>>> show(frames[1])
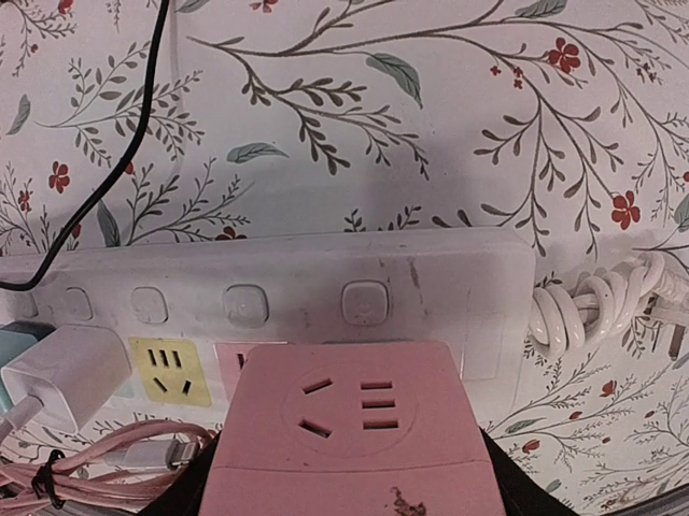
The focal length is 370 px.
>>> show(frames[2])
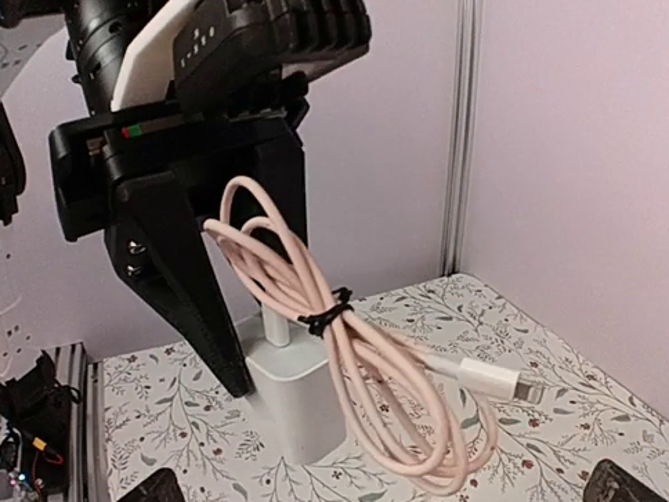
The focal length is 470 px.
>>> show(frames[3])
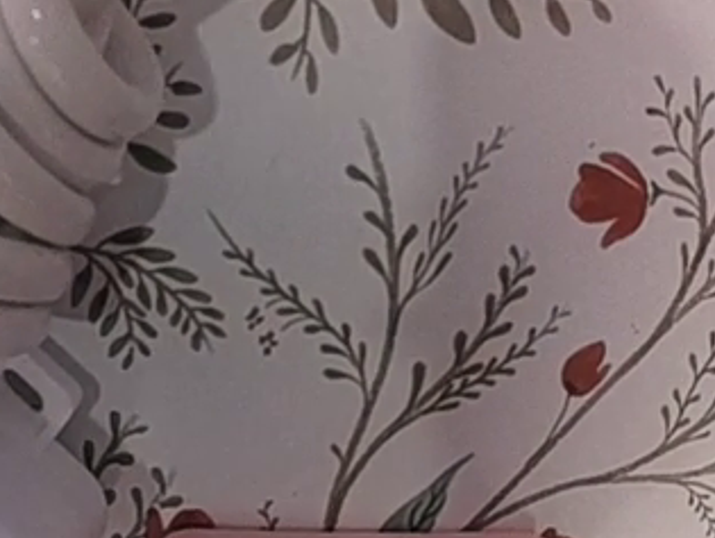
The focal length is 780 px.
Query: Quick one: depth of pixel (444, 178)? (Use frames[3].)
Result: 103 millimetres or so.
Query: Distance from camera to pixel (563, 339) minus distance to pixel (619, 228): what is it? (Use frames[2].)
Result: Something like 139 millimetres.
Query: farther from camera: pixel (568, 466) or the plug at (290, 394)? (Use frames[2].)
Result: It would be pixel (568, 466).
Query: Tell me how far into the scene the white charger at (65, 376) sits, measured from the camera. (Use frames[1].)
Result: Somewhere near 101 millimetres.
